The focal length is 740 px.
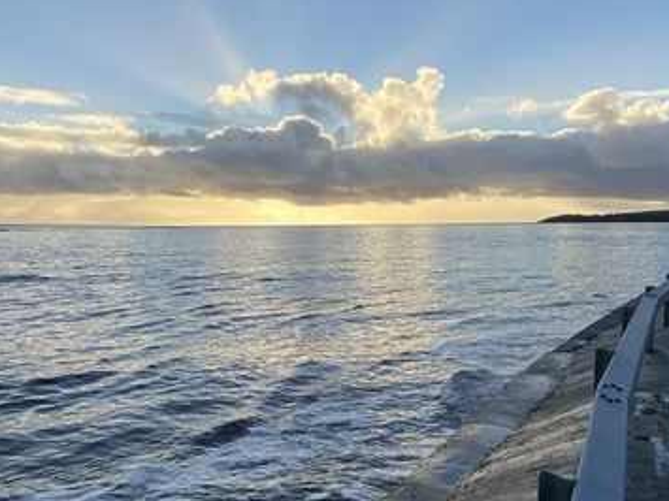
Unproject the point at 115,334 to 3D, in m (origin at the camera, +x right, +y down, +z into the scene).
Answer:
(-6.96, 2.69, 23.08)

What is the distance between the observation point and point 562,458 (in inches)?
252

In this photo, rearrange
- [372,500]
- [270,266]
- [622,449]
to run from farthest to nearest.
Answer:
1. [270,266]
2. [372,500]
3. [622,449]

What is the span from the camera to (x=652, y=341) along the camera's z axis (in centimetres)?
1198

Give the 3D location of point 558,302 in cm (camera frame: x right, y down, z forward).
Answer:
(961, 229, 3229)

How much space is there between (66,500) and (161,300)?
2594 centimetres

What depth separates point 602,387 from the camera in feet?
15.9

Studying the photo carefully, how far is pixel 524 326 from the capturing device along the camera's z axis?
2443 centimetres

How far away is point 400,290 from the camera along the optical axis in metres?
39.6

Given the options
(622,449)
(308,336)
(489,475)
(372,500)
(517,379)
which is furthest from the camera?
(308,336)

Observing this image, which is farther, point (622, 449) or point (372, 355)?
point (372, 355)

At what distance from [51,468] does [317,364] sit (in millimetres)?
8582

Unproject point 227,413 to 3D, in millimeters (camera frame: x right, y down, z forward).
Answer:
(-1907, 2898, 12866)

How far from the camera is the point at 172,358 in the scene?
18.4 metres

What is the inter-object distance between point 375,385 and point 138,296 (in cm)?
2340

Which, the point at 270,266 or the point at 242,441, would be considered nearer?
the point at 242,441

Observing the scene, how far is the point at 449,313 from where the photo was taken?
28.6 meters

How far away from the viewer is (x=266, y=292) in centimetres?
3855

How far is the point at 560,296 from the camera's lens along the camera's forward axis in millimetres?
34973

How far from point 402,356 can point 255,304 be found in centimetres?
1468

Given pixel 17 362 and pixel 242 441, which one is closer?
pixel 242 441

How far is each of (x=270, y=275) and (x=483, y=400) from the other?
39.4 metres

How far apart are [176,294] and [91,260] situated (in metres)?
44.8
